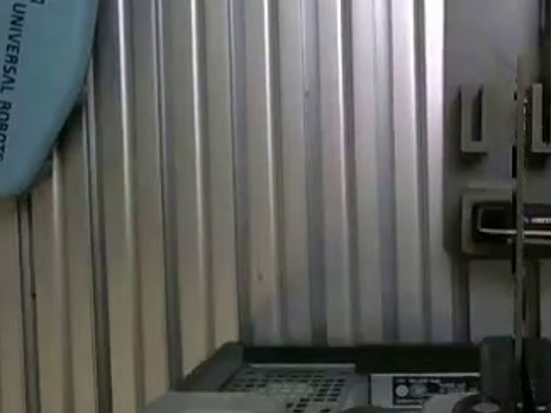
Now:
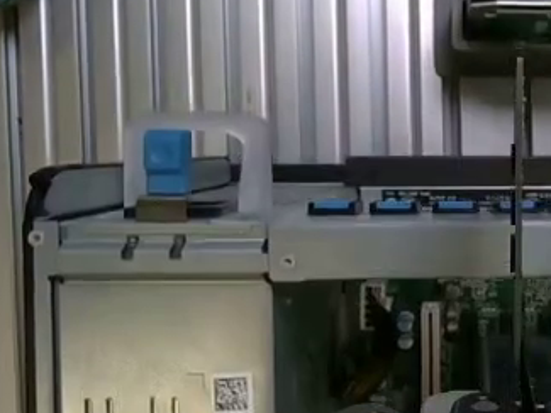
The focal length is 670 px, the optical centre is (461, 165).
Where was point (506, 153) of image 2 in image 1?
[514, 331]
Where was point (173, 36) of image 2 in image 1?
[184, 217]
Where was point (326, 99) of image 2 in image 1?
[336, 279]
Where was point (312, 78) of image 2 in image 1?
[322, 259]
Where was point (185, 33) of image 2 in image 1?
[196, 214]
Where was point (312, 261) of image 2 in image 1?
out of view
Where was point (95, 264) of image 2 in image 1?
out of view
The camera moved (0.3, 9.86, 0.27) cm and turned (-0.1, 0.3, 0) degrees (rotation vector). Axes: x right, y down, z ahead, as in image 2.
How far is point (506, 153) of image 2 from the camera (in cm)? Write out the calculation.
In image 1: (514, 331)
Lens distortion: small
Without the rotation = (514, 331) rotated by (0.1, -0.3, 0) degrees = (510, 330)
Disparity in y = 330 − 153 = 177 px
Pixels from centre = 330 − 165 = 165 px
Depth = (focal length × move down − pixels from centre × move ahead) ÷ disparity = (670 × 9.86 − 165 × 0.27) ÷ 177 = (6606.2 − 44.55) ÷ 177 = 6561.65 ÷ 177 = 37.1 cm
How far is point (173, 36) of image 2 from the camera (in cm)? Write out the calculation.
In image 1: (184, 217)
Lens distortion: small
Without the rotation = (184, 217) rotated by (0.1, -0.3, 0) degrees = (180, 216)
Disparity in y = 216 − 36 = 180 px
Pixels from centre = 216 − 165 = 51 px
Depth = (focal length × move down − pixels from centre × move ahead) ÷ disparity = (670 × 9.86 − 51 × 0.27) ÷ 180 = (6606.2 − 13.77) ÷ 180 = 6592.43 ÷ 180 = 36.6 cm
